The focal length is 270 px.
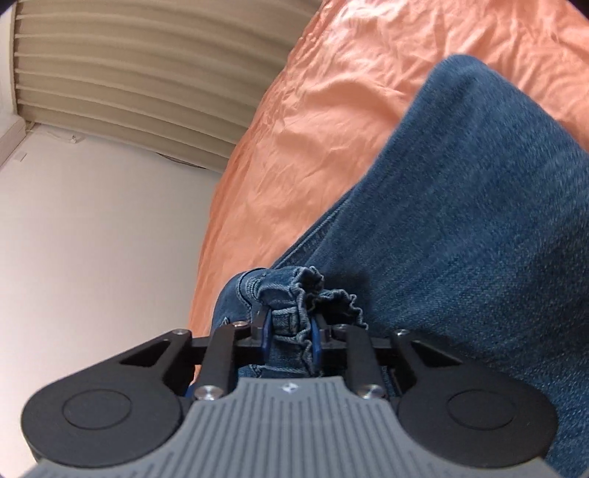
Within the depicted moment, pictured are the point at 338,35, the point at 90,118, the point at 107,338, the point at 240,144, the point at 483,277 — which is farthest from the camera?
the point at 90,118

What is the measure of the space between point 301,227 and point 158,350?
0.189 m

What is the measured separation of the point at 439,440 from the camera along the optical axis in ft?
0.124

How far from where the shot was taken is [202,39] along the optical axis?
101.7 centimetres

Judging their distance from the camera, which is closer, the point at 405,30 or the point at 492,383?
the point at 492,383

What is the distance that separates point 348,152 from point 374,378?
0.604 ft

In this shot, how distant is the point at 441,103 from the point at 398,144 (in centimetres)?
3.3

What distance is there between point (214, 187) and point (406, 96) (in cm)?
172.9

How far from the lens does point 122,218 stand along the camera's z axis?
1327mm

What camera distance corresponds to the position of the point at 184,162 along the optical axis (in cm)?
174.1

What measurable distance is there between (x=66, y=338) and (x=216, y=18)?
163.5cm

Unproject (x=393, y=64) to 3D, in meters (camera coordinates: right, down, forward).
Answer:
(0.080, -0.147, 0.174)

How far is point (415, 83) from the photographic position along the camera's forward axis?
147 mm

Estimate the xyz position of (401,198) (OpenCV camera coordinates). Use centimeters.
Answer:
(5.5, -2.5, 13.0)

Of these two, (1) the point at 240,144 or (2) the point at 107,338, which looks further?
(2) the point at 107,338

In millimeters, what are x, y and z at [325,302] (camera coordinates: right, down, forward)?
(16, 27, 131)

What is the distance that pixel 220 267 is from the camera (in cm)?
51.6

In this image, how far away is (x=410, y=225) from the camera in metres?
0.125

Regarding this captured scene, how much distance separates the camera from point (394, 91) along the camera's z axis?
0.541 feet

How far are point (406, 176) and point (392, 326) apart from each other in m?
0.073

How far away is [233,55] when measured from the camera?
1106 mm

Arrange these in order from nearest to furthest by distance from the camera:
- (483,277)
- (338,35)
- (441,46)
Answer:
(483,277), (441,46), (338,35)

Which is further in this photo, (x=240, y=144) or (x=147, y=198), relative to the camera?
(x=147, y=198)
